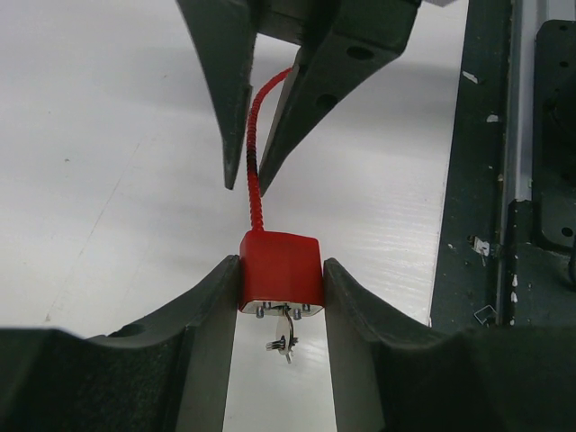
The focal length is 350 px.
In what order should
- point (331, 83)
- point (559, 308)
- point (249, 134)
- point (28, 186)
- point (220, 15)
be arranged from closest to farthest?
point (220, 15)
point (331, 83)
point (249, 134)
point (559, 308)
point (28, 186)

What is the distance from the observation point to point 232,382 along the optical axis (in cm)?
20.3

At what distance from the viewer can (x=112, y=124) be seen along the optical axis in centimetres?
29.5

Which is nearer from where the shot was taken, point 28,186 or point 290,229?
point 290,229

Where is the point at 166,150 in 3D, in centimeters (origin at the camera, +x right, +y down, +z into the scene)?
(-9.8, -5.6, 27.7)

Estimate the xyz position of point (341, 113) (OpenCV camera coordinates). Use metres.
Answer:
(0.040, -0.084, 0.275)

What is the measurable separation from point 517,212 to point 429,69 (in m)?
0.137

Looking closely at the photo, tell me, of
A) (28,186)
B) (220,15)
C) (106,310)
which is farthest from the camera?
(28,186)

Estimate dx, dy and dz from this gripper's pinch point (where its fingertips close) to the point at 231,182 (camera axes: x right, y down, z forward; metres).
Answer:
(-0.027, -0.039, 0.032)

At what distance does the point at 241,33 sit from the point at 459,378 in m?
0.103

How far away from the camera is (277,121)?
150 millimetres

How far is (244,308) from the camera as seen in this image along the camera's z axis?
0.133 metres

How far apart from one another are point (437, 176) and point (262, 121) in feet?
0.457

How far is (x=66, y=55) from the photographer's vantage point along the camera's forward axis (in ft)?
1.113

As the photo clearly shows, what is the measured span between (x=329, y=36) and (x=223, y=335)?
0.091 meters

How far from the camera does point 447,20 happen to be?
0.307 m

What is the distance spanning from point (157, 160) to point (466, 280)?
242 mm

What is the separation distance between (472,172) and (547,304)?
0.345 feet

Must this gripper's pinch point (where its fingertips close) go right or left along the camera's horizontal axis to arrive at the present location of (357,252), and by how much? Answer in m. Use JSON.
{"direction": "right", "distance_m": 0.048}

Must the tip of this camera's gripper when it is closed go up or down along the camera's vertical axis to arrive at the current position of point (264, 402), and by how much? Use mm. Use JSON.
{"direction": "down", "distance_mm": 84}

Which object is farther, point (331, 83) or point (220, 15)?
point (331, 83)

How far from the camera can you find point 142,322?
0.267 feet

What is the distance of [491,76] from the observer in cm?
29.8

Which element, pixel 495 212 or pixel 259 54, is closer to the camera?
pixel 495 212

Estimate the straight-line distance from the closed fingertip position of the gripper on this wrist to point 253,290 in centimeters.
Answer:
2.3

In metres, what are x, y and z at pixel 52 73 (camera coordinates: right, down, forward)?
(-0.227, -0.141, 0.330)

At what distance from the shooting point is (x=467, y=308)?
0.731 feet
